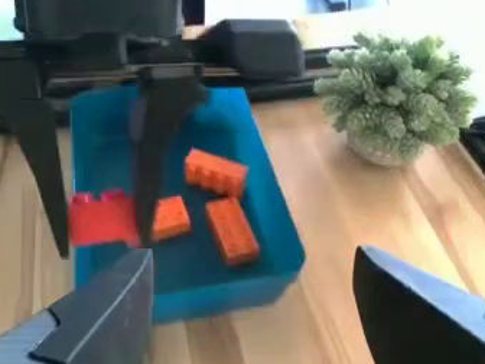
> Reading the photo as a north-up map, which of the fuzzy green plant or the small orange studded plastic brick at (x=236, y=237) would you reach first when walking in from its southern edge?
The small orange studded plastic brick
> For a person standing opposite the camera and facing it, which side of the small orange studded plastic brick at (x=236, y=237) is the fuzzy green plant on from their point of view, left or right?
Left
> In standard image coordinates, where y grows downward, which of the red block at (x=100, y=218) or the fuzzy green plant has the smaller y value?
The fuzzy green plant
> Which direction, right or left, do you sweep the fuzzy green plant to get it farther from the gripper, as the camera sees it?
Right
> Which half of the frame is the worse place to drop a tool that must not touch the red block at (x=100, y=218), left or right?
Left
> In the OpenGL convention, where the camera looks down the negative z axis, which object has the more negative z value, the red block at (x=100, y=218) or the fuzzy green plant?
The fuzzy green plant
